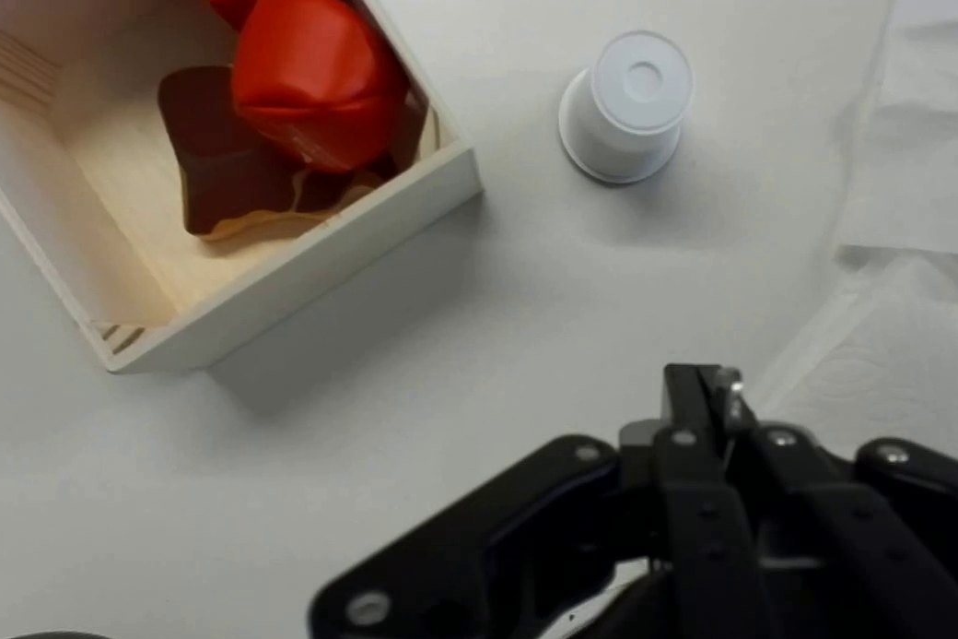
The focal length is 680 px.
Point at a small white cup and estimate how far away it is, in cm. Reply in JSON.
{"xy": [626, 98], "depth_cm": 23.1}
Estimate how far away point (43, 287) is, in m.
0.261
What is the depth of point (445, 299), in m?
0.272
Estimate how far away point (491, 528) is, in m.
0.100
